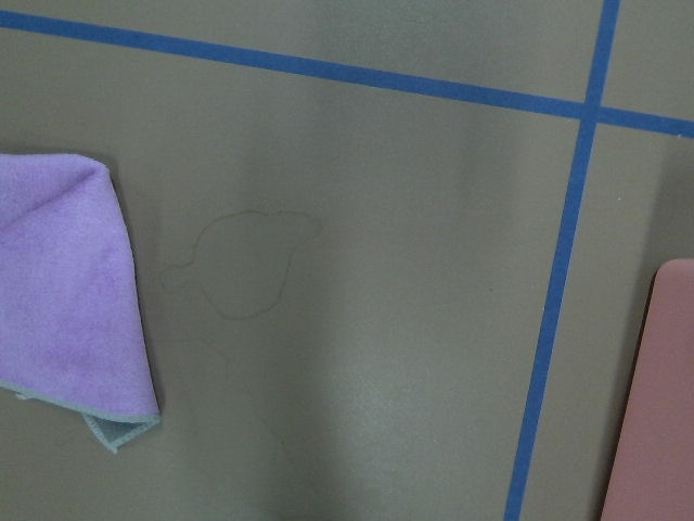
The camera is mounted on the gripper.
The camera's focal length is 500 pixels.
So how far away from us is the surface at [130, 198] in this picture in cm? About 31.5 centimeters
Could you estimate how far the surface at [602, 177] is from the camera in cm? About 30.8 centimeters
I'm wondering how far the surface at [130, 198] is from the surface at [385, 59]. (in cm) About 18.0 centimeters
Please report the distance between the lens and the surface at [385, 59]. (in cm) About 30.6 centimeters
